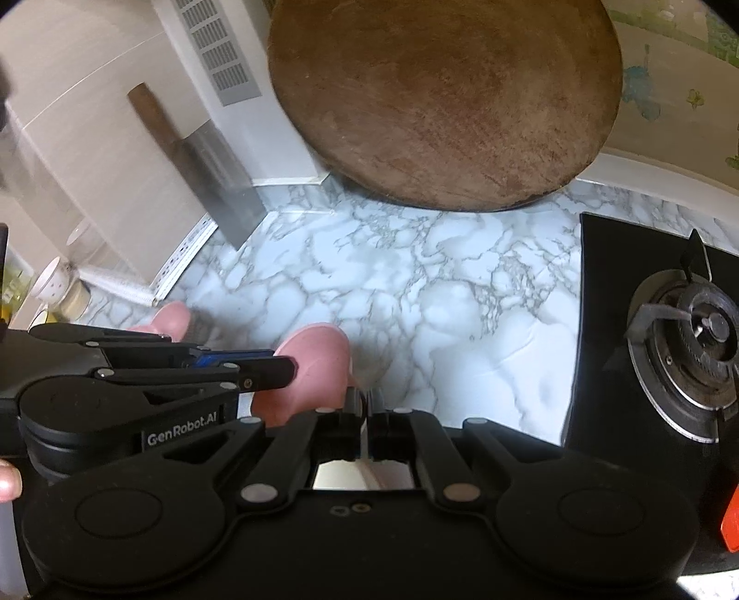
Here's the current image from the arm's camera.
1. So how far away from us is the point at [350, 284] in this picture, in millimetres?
Somewhere near 403 millimetres.
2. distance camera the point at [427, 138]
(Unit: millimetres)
344 millimetres from the camera.
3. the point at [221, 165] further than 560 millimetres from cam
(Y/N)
N
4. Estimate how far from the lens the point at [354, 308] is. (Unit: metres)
0.381 metres, roughly.
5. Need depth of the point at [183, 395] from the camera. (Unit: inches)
Estimated at 4.0 inches.
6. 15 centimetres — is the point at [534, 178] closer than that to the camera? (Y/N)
N
